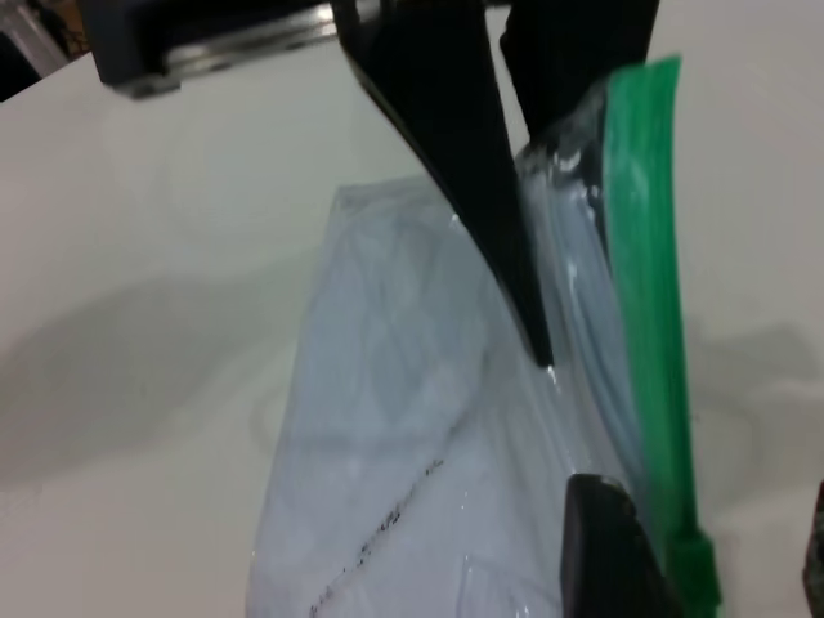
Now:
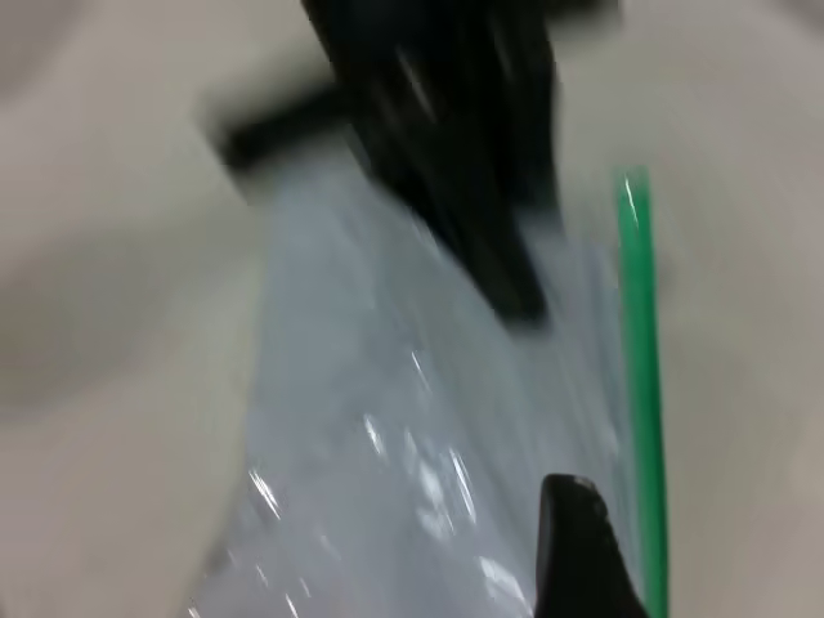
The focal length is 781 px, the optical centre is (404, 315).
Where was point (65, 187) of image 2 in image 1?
[134, 187]
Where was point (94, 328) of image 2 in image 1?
[141, 334]
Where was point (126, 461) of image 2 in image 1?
[153, 486]
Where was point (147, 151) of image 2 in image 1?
[222, 147]
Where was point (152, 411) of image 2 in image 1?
[190, 428]
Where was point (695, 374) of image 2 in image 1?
out of view
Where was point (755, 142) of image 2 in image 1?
out of view
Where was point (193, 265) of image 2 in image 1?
[255, 265]
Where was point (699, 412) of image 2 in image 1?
out of view
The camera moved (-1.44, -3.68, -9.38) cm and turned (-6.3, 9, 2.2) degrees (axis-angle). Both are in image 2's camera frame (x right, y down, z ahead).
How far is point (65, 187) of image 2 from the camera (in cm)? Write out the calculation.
In image 1: (134, 187)
Lens distortion: small
With the camera's turn undone = (134, 187) rotated by (6.3, -9, -2.2) degrees = (-29, 98)
Disparity in x = -29 - 65 = -94 px
Pixels from centre = -29 - 404 = -433 px
Depth = (focal length × move right - pixels from centre × move ahead) / disparity = (781 × (-1.44) - (-433) × (-9.38)) / (-94) = (-1124.64 - 4061.54) / (-94) = -5186.18 / (-94) = 55.2 cm
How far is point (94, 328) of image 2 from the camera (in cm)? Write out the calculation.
In image 1: (141, 334)
Lens distortion: small
With the camera's turn undone = (141, 334) rotated by (6.3, -9, -2.2) degrees = (-6, 259)
Disparity in x = -6 - 94 = -100 px
Pixels from centre = -6 - 404 = -410 px
Depth = (focal length × move right - pixels from centre × move ahead) / disparity = (781 × (-1.44) - (-410) × (-9.38)) / (-100) = (-1124.64 - 3845.8) / (-100) = -4970.44 / (-100) = 49.7 cm
